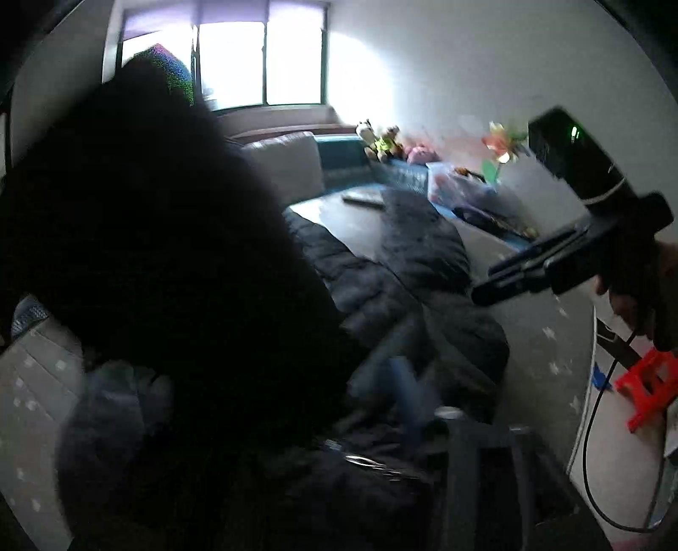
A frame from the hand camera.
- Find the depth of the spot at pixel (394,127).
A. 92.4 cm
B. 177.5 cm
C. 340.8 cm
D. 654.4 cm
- B. 177.5 cm
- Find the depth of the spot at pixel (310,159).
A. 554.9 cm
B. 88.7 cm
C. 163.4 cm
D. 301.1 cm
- C. 163.4 cm
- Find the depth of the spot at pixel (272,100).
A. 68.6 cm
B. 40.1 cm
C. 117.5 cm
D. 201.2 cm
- D. 201.2 cm
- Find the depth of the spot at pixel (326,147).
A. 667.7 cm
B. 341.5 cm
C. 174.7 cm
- C. 174.7 cm
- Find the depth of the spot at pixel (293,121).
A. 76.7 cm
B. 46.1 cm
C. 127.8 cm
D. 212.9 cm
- D. 212.9 cm
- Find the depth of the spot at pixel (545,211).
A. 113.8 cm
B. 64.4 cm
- A. 113.8 cm
